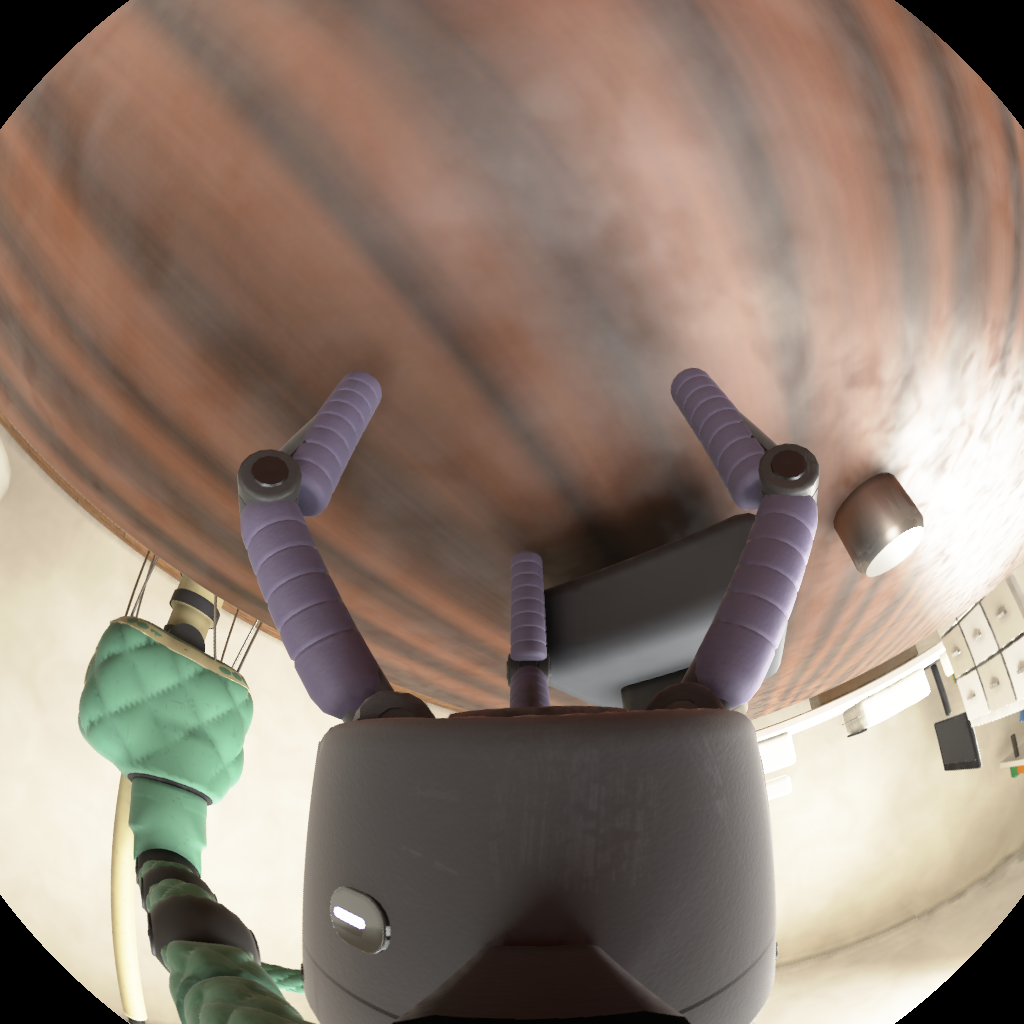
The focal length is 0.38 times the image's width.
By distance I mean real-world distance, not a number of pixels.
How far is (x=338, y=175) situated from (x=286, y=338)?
0.058 meters

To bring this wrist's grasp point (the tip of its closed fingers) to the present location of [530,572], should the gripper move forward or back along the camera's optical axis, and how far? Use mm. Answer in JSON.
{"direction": "forward", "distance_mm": 30}

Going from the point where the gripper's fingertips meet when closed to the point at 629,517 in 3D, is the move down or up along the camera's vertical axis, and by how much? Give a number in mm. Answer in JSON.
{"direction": "down", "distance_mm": 22}

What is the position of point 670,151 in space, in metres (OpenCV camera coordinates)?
(0.044, -0.100, 0.067)

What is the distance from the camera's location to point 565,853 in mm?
25

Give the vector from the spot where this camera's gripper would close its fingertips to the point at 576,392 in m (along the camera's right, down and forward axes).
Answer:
(0.017, -0.023, 0.001)

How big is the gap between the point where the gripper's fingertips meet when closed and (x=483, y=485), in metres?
0.038

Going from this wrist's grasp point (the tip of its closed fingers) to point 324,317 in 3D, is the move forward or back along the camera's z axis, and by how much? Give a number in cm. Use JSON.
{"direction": "back", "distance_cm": 2.4}

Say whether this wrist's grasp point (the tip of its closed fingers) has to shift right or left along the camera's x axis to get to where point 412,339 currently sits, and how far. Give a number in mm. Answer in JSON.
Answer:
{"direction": "left", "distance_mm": 37}

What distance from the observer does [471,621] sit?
25.4cm

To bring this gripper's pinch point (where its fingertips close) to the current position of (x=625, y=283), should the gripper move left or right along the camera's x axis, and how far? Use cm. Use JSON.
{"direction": "right", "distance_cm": 2.9}

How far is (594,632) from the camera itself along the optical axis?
0.474ft

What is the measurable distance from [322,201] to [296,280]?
0.090ft

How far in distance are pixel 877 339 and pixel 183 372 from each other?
0.949ft

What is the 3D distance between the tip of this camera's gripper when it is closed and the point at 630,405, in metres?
0.043

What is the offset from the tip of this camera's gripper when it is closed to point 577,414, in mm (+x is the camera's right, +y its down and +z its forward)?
(19, -16, 8)

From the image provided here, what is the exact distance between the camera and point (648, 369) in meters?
0.122

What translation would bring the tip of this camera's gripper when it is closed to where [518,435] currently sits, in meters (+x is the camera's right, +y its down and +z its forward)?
(-0.003, -0.010, 0.014)

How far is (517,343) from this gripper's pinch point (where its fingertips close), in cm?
3.7

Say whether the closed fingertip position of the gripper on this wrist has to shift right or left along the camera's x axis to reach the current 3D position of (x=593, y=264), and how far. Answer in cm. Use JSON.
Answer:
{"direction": "right", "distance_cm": 1.9}
